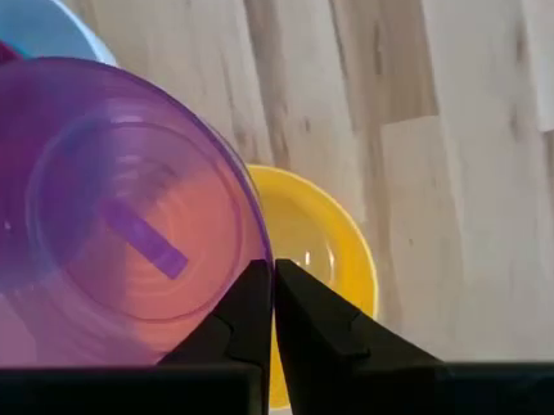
depth check: the spot at pixel (238, 312) beyond the translucent purple bowl @ (75, 215)? Answer: nope
Could you estimate how far the spot at pixel (329, 274) is from the camera? Answer: 23.4 centimeters
Based on this photo, what's the distance between the spot at pixel (238, 312) and the translucent purple bowl @ (75, 215)? Answer: 7.0 centimeters
Please give distance of the spot at pixel (284, 208) from the spot at pixel (212, 231). Answer: 11.6 centimeters
Based on this photo, what's the distance between the spot at pixel (86, 117) and the spot at pixel (271, 177)? Answer: 9.9 centimeters
